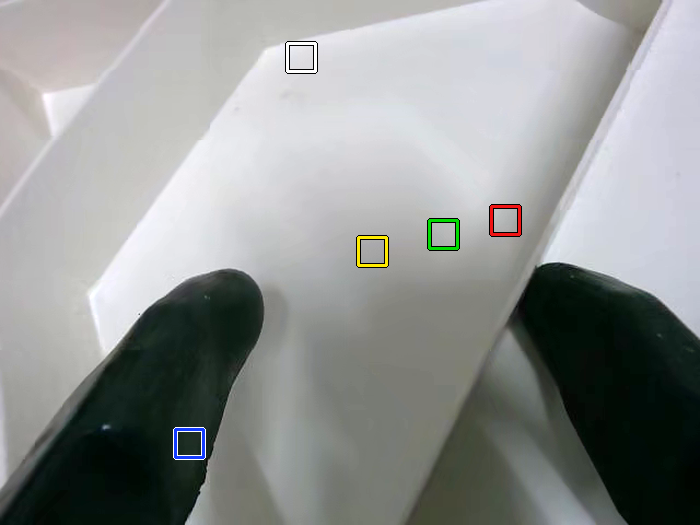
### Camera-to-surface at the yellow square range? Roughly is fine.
12 cm

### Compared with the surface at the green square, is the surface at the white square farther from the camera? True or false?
True

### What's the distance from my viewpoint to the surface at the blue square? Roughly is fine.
6 cm

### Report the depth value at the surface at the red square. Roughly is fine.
11 cm

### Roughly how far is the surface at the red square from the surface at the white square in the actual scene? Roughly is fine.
10 cm

